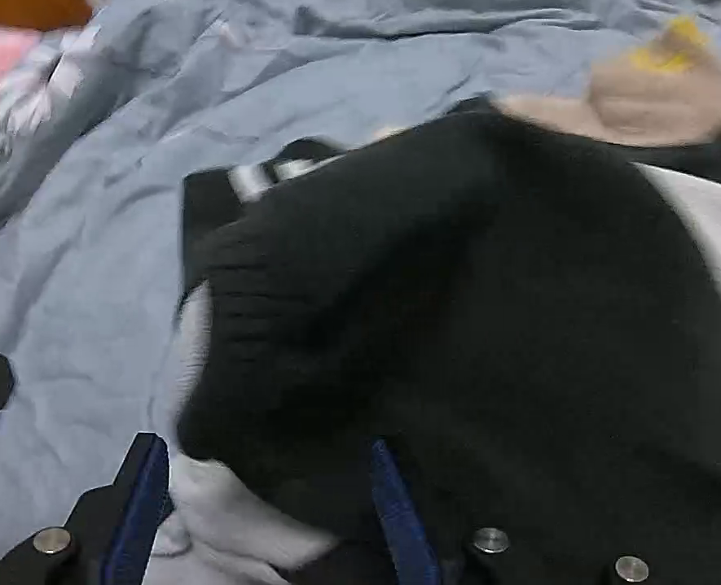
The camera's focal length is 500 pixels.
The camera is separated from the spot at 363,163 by 157 mm.
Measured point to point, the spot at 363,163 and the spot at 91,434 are 255 mm apart.
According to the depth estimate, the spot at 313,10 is 585 mm from the camera.
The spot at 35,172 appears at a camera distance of 485 mm.
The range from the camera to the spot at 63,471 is 272 mm.
